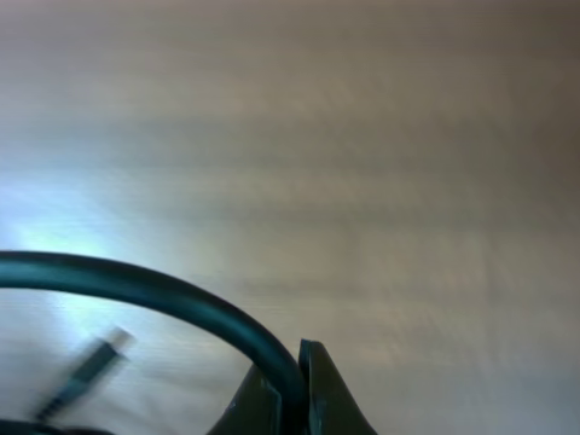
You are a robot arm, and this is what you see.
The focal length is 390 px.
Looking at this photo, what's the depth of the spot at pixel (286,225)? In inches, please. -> 12.6 in.
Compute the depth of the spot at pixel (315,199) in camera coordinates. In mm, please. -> 323 mm from the camera.
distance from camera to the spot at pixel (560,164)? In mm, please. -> Close to 312 mm.
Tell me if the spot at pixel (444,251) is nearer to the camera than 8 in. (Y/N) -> N.
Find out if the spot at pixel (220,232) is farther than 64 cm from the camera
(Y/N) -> N.
